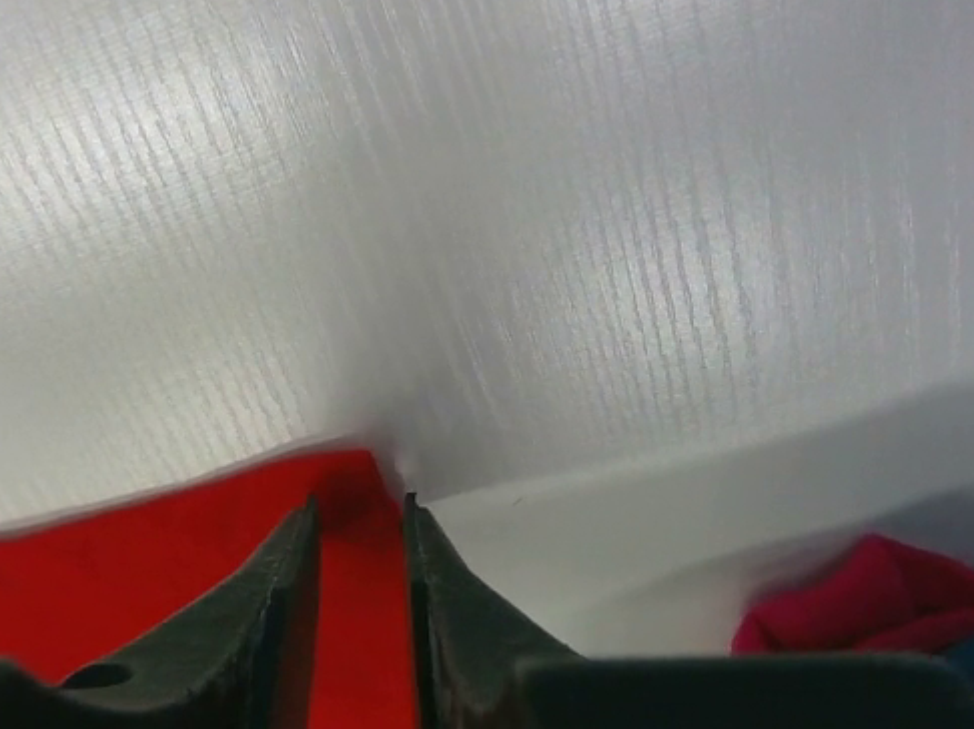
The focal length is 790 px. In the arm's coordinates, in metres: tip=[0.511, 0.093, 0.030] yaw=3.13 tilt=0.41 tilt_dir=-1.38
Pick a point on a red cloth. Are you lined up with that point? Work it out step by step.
Red cloth: pixel (59, 595)
Spot straight below the gripper: (365, 496)
Gap right in the picture: about -0.070 m
Gap up in the picture: about -0.029 m
Picture right, in the arm's axes = (cos(yaw), sin(yaw)) = (cos(3.13), sin(3.13)) = (-1.000, 0.012)
Picture up, in the arm's axes = (-sin(yaw), cos(yaw)) = (-0.012, -1.000)
Move = gap right * picture right + gap up * picture up = -0.070 * (-1.000, 0.012) + (-0.029) * (-0.012, -1.000) = (0.070, 0.028) m
New position = tip + move = (0.511, 0.093) + (0.070, 0.028) = (0.581, 0.121) m
Distance to move = sqrt(0.070^2 + 0.028^2) = 0.075 m
Lined up (within 0.02 m)? 0.075 >= 0.02, so no
